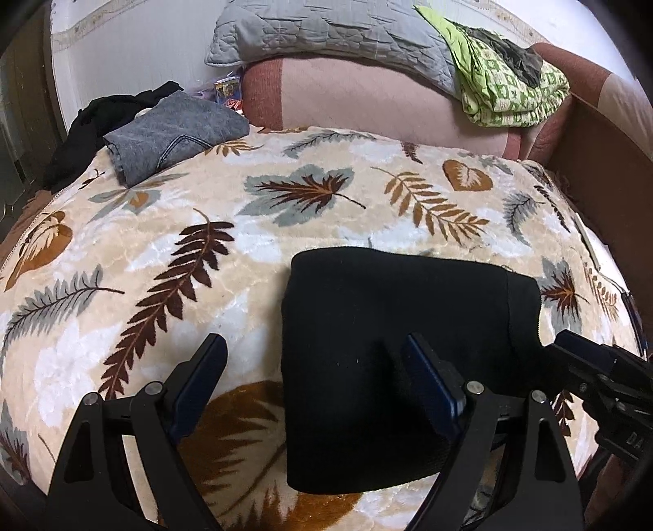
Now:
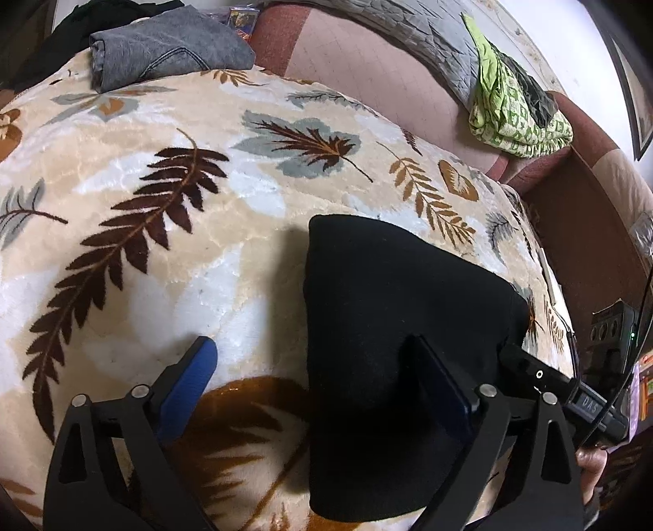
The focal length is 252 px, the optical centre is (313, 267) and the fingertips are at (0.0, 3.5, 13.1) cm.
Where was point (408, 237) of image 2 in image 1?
[371, 253]
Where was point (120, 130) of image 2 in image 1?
[150, 219]
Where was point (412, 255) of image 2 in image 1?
[376, 268]
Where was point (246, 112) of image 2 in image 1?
[247, 179]
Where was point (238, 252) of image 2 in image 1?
[246, 295]
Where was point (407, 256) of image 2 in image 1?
[367, 272]
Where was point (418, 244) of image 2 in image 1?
[382, 257]
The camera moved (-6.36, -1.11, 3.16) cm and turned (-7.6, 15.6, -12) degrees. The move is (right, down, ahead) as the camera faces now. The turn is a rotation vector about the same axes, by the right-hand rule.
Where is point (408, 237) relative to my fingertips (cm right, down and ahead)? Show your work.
Match in image 1: (371, 253)
Lens distortion: small
Without the rotation = (371, 253) rotated by (7.6, -15.6, 12) degrees = (307, 225)
Disparity in x = 307 - 408 = -101 px
Pixels from centre = 307 - 313 = -6 px
Depth = (focal length * move right - pixels from centre * move ahead) / disparity = (252 * (-6.36) - (-6) * 3.16) / (-101) = (-1602.72 - (-18.96)) / (-101) = -1583.76 / (-101) = 15.7 cm
Right of the camera: about 6.2 cm
Down from the camera: about -2.0 cm
From the fingertips = (right, down, depth) - fingertips = (6.2, -2.0, 15.7) - (0.0, 3.5, 13.1) = (6.2, -5.5, 2.6) cm
Is that point where the fingertips would close? no
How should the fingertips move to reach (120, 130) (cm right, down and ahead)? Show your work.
Match in image 1: (150, 219)
Lens distortion: too large to triangulate
Depth: about 14.7 cm
Right of the camera: about -16.9 cm
Down from the camera: about -11.9 cm
From the fingertips = (right, down, depth) - fingertips = (-16.9, -11.9, 14.7) - (0.0, 3.5, 13.1) = (-16.9, -15.4, 1.6) cm
Is that point where the fingertips would close? no
